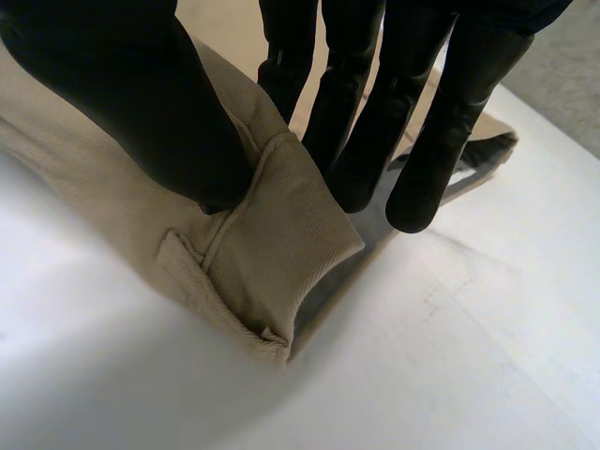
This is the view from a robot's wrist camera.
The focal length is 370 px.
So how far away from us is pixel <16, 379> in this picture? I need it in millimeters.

101 mm

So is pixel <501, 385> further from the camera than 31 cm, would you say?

no

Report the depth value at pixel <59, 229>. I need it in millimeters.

136 mm

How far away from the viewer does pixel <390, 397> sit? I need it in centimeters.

14 cm

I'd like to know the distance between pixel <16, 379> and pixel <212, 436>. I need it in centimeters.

6 cm

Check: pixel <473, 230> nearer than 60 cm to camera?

yes

